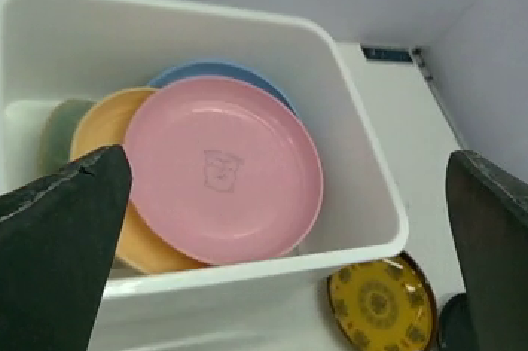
> how far is the hand from the pale green dish near <63, 128> at the finger tips
[A] 49.6 inches
[B] 17.5 inches
[C] 83.4 inches
[D] 29.5 inches
B
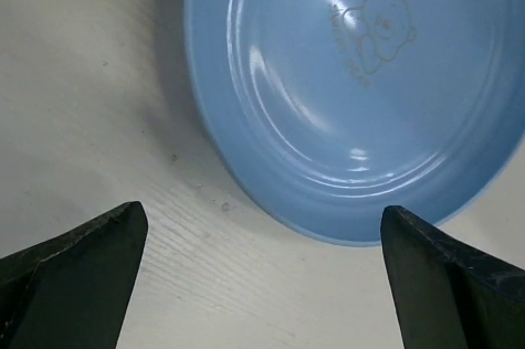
> how far is the hand from the round blue plastic plate near <374, 62> at the finger tips
[A] 1.5 inches
[B] 4.4 inches
[C] 2.5 inches
[D] 7.5 inches
B
